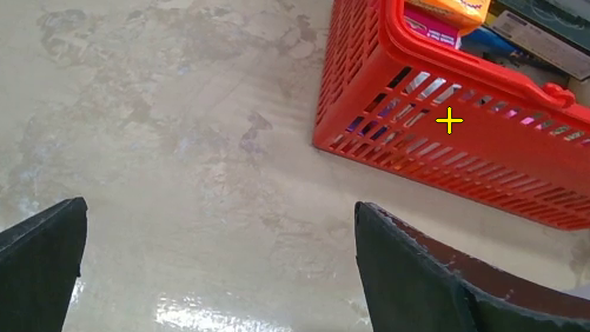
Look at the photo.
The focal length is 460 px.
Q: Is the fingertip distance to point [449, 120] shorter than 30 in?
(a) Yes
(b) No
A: a
